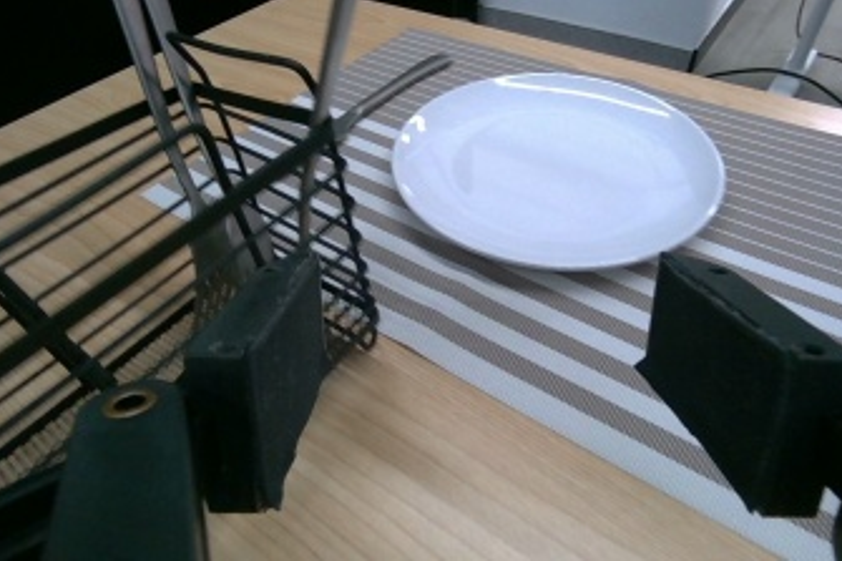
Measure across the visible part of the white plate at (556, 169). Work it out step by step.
Physical size ≈ 19.6 cm
Edges: (393, 171), (722, 171)
Size in pixels = 722 − 393 = 329 px
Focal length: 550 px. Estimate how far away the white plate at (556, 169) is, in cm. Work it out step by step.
Distance = focal length × physical size / size in pixels = 550 × 19.6 / 329 = 32.8 cm
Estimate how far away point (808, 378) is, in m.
0.067
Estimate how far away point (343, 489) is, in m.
0.219
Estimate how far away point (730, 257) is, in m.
0.296
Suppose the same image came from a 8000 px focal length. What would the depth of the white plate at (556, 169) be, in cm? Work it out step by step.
Distance = focal length × physical size / size in pixels = 8000 × 19.6 / 329 = 476.6 cm
